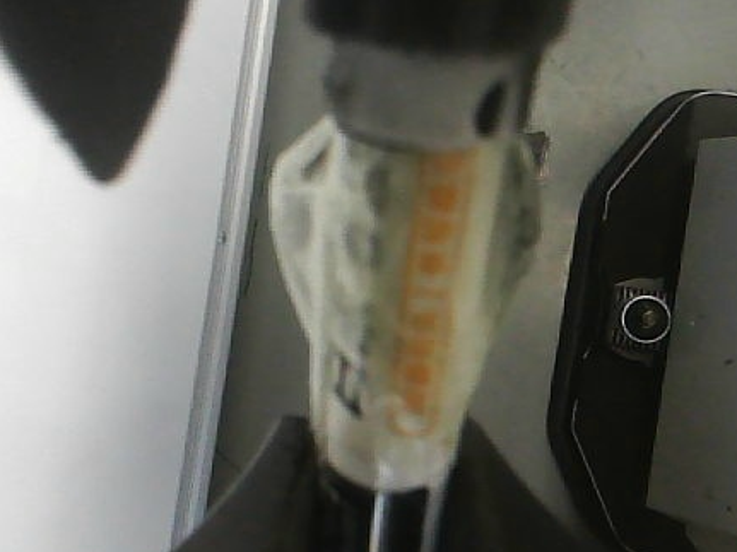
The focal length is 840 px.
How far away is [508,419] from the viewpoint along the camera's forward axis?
107.5 cm

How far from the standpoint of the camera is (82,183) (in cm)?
35.0

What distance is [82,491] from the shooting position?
1.194ft

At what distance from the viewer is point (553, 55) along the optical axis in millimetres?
1088

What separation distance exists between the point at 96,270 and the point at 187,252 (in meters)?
0.050

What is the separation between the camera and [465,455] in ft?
0.343

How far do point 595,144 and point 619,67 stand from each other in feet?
0.338

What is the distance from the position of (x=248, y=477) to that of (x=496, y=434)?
1006 millimetres

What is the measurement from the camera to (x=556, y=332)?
3.515ft

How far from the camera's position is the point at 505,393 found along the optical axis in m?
1.078

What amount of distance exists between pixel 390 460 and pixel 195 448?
33.3 cm

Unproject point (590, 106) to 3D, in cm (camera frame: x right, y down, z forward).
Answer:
(28.4, -21.6, 107.4)

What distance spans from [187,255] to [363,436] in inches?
12.36

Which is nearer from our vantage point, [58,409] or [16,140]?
[16,140]

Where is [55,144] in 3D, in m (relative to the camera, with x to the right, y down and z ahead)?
(-0.125, -0.053, 0.340)

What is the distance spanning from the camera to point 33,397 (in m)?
0.341

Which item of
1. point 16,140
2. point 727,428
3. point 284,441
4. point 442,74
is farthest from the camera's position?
point 727,428

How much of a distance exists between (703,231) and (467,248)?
31.54 inches

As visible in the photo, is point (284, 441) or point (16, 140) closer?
point (284, 441)

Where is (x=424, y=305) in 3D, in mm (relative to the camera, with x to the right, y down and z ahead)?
(6, 3, 82)

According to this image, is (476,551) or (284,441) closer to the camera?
(476,551)

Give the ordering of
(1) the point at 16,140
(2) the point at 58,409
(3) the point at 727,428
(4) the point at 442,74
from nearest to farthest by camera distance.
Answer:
(4) the point at 442,74, (1) the point at 16,140, (2) the point at 58,409, (3) the point at 727,428

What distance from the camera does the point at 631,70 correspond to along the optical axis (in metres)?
1.069
